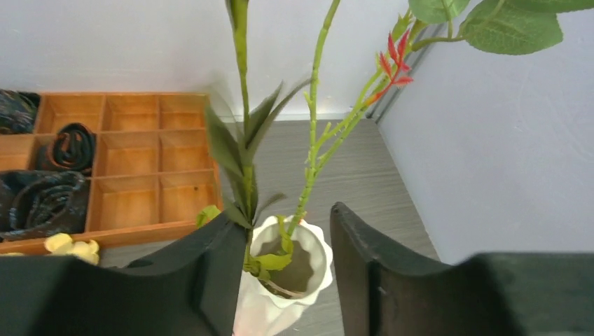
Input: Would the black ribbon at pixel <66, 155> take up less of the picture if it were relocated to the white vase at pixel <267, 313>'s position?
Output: no
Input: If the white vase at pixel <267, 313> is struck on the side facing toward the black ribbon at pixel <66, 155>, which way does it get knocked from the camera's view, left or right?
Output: right
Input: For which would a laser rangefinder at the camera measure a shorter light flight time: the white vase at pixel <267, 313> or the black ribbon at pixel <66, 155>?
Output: the white vase
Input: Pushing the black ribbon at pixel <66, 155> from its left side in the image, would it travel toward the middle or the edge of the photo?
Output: the middle
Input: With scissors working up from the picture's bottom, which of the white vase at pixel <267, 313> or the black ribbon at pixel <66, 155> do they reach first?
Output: the white vase
